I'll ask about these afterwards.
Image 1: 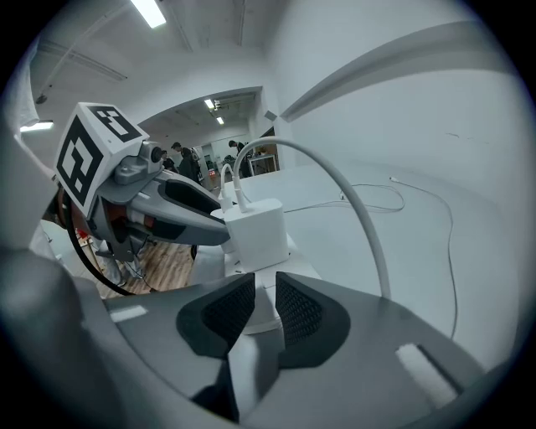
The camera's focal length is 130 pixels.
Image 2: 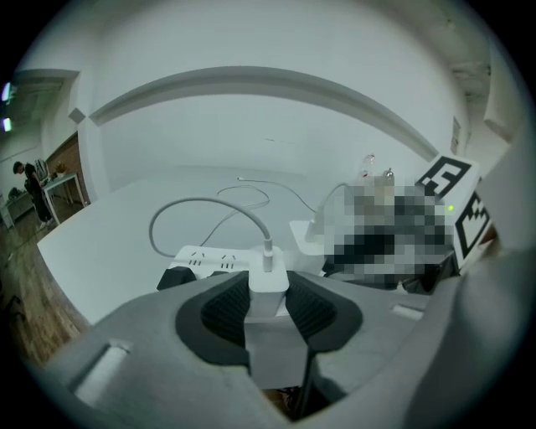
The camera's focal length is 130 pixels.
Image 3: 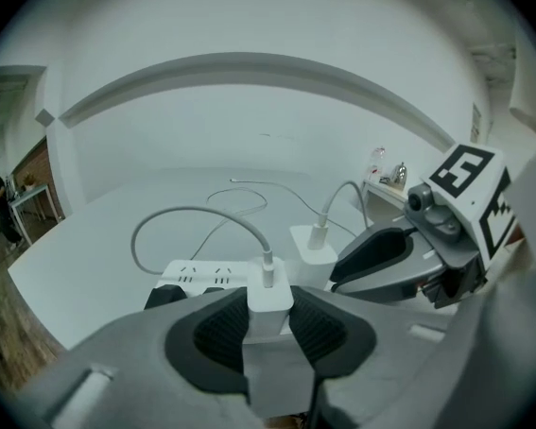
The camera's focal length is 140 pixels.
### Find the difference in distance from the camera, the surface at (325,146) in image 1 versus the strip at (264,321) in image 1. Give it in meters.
1.255 meters

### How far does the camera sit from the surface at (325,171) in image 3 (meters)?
1.053 meters

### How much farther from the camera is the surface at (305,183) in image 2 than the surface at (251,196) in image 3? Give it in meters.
0.226 meters

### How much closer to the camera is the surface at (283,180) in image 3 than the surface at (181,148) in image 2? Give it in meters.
0.234 meters

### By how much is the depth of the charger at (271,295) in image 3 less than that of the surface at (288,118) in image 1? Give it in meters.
1.958 meters

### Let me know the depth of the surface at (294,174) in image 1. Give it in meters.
0.636 meters

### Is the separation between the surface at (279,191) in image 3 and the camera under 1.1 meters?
Yes

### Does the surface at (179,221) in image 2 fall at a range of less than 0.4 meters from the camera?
Yes

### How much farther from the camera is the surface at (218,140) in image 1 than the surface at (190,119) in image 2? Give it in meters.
3.862 meters

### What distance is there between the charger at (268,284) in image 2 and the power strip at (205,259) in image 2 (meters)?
0.097 meters

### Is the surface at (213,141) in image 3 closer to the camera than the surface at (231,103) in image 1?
Yes

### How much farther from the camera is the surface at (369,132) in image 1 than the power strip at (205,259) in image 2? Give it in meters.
0.575 meters

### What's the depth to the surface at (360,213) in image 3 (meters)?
0.412 meters

